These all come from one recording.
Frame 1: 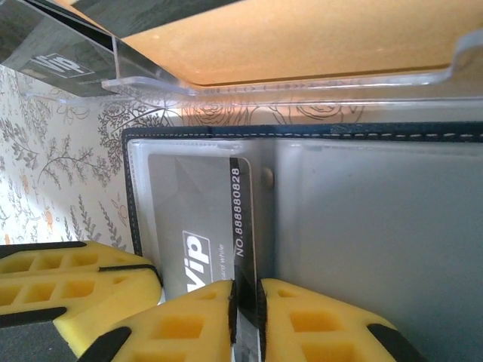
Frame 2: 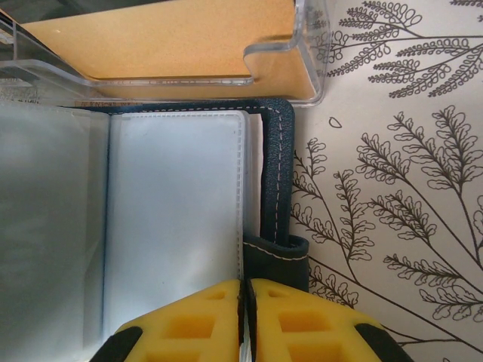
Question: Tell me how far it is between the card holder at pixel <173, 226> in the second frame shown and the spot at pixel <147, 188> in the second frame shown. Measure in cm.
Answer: 1.6 cm

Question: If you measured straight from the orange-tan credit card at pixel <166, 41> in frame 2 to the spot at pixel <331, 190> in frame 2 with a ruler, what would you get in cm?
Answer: 6.2 cm

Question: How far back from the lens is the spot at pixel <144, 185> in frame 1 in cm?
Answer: 12.0 cm

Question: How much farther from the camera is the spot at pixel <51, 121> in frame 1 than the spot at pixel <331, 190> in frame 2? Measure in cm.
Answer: 12.1 cm

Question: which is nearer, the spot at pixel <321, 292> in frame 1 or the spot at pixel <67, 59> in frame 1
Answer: The spot at pixel <321, 292> in frame 1

